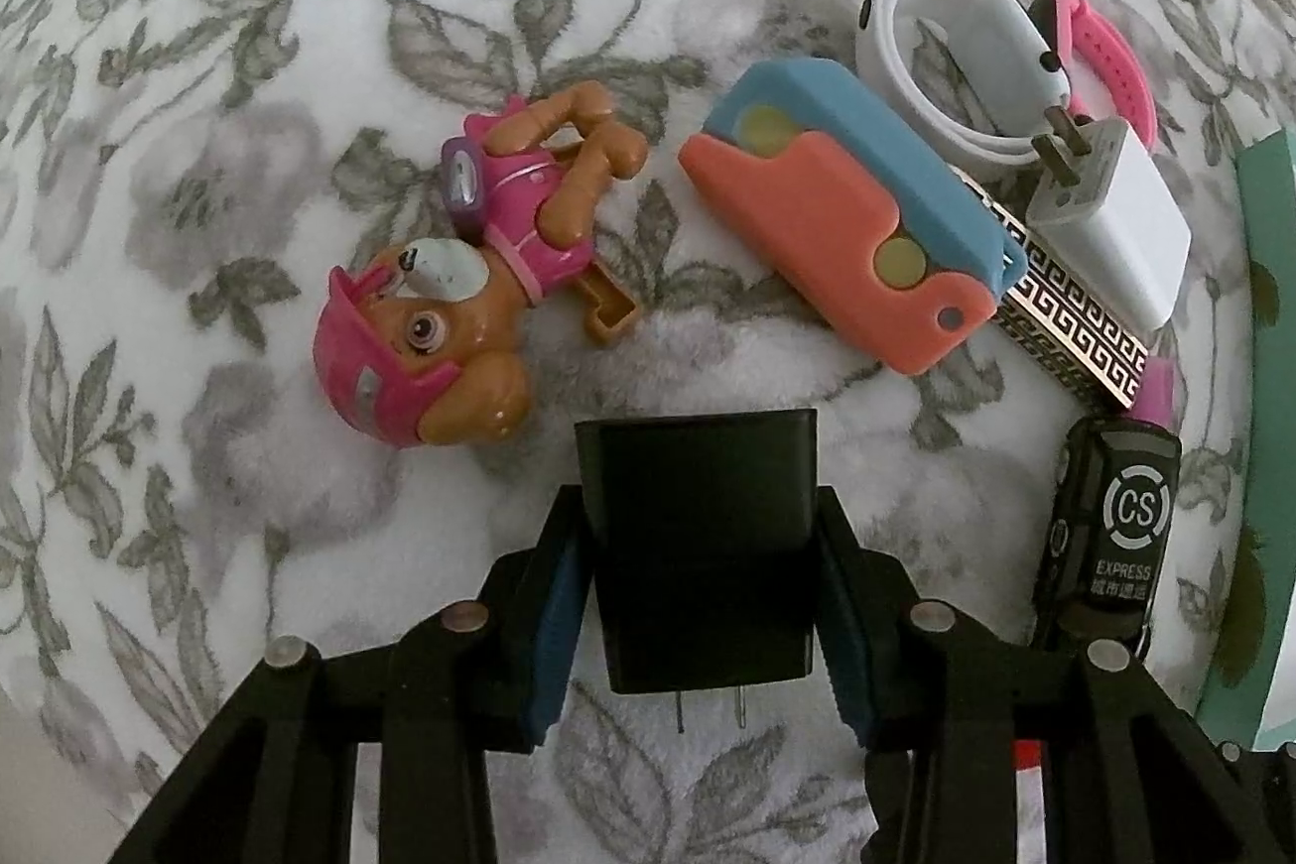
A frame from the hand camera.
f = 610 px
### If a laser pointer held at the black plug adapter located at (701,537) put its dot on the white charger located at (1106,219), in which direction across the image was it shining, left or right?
right

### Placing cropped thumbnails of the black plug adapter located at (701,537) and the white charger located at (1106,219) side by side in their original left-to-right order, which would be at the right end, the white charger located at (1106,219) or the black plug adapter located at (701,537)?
the white charger

